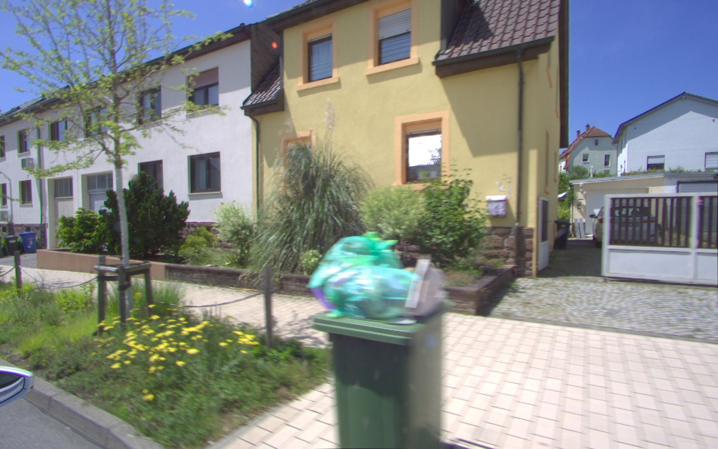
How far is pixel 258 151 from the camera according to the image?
11420 mm

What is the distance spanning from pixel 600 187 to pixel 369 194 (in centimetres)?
1531

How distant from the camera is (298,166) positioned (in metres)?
7.65

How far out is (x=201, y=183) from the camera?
1365cm

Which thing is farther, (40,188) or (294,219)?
(40,188)

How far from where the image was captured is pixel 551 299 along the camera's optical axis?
19.8ft

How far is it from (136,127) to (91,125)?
0.48 m

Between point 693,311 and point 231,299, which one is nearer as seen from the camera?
point 693,311

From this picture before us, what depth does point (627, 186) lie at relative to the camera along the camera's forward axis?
17.3 meters

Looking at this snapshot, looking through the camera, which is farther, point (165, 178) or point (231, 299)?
point (165, 178)

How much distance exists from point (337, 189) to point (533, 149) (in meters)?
4.09

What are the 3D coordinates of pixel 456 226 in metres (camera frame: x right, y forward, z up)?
(1.69, 6.36, 0.08)

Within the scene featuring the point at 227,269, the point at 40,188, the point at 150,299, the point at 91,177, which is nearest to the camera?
the point at 150,299

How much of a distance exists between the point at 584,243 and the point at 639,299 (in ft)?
33.6

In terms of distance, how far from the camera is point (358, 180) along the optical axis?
8764 mm

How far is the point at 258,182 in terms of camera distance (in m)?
11.5

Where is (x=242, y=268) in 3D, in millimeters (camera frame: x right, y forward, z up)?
(-2733, 8591, -846)

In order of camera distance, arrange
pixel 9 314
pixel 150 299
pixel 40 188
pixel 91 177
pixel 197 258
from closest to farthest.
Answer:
pixel 150 299 → pixel 9 314 → pixel 197 258 → pixel 91 177 → pixel 40 188

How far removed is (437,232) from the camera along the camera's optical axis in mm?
6395

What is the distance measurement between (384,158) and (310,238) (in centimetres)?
312

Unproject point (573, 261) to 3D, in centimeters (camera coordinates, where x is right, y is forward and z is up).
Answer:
(569, 977, -78)

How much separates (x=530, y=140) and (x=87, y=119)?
7.40 m

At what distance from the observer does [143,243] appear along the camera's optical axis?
33.6 feet
